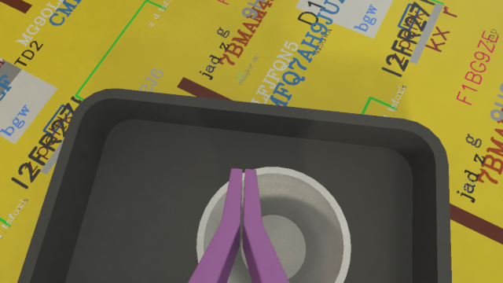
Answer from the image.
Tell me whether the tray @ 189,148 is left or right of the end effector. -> left
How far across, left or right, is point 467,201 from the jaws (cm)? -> 14.2cm to the right
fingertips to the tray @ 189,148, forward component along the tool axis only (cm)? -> 9.6cm
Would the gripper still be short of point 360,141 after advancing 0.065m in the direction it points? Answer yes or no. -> yes
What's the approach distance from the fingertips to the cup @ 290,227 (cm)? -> 4.7cm
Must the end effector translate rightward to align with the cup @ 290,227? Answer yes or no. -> yes
